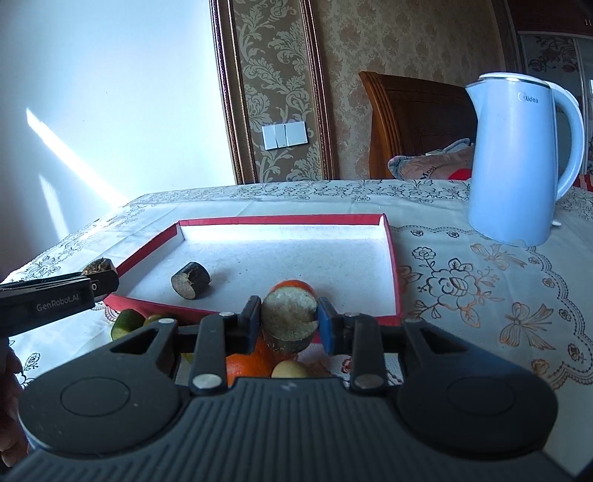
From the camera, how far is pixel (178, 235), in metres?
Estimated at 0.417 metres.
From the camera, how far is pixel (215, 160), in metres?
Estimated at 0.978 metres.
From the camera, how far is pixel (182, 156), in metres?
Estimated at 0.935 metres.
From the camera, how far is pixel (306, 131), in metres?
Estimated at 1.035 metres.
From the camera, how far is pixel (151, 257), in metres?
Estimated at 0.363 metres.
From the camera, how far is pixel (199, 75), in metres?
Estimated at 0.839 metres.
